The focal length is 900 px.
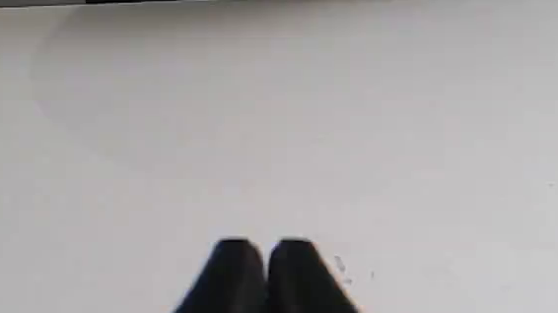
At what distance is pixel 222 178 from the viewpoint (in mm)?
441

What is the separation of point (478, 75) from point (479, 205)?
0.12 metres

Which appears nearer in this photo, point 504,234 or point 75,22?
point 504,234

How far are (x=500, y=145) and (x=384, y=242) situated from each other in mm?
97

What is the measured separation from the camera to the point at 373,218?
41.0cm

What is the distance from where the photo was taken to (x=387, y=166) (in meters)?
0.44

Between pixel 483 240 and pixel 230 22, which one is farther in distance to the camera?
pixel 230 22

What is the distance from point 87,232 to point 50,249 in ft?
0.06

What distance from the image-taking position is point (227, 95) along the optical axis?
0.51 meters

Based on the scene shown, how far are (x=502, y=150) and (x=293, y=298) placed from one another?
1.210 ft

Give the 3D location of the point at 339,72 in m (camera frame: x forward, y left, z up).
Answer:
(0.524, -0.036, 0.050)

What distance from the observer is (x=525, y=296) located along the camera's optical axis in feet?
1.20

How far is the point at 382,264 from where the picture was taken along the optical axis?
383mm

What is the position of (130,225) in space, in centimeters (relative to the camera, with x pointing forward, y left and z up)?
(41.4, 6.8, -3.2)

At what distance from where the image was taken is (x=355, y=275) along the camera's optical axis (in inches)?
14.92

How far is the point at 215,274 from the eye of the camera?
4.10 inches

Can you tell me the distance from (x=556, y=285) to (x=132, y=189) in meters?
0.20

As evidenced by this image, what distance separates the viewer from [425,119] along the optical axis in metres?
0.48

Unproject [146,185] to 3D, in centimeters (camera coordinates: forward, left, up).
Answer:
(44.0, 6.5, -1.4)

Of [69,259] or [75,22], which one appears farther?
[75,22]

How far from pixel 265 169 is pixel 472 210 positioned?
102mm
